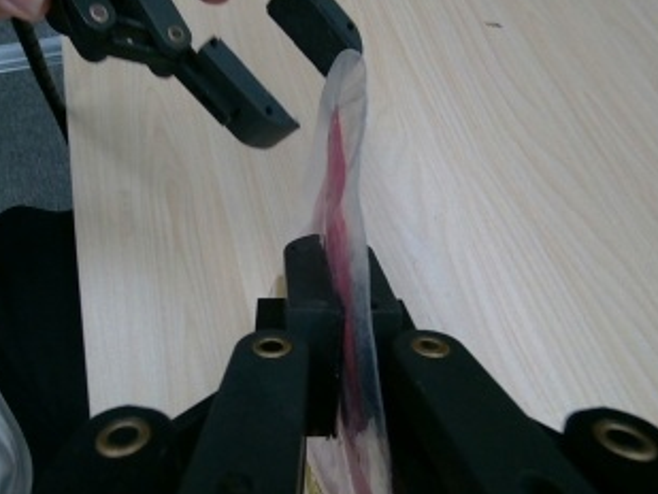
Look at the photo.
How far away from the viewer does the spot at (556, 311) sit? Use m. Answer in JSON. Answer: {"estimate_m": 0.323}
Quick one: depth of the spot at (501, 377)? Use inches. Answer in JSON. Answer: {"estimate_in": 11.9}
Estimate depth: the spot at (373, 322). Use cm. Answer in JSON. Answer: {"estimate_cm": 8.0}
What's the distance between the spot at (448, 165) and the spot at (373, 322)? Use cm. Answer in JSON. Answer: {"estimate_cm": 30.4}
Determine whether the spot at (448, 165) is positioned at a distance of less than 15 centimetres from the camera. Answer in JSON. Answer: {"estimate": false}
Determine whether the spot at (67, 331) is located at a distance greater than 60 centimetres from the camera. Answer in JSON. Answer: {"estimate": false}
